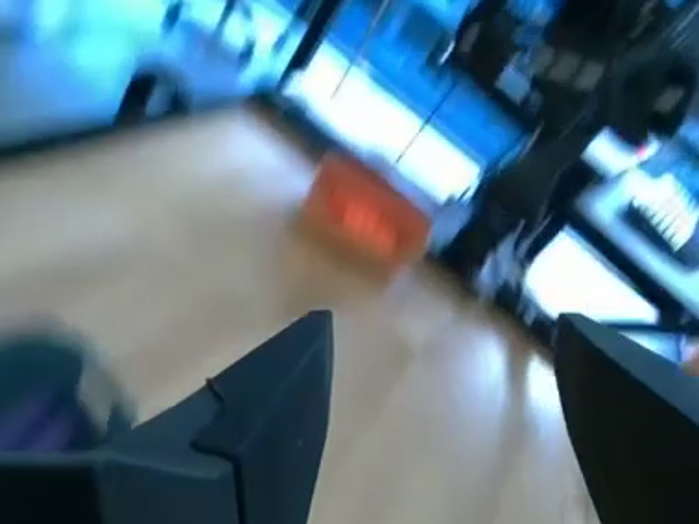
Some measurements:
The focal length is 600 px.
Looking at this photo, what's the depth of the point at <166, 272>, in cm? 54.0 cm.
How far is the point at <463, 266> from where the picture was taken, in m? 0.794 m.
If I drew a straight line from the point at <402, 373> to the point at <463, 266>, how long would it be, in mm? 236 mm.
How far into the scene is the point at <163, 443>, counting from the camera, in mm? 64 mm.
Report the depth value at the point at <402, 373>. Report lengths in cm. 60.8 cm.
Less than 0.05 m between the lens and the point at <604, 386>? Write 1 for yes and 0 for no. 0
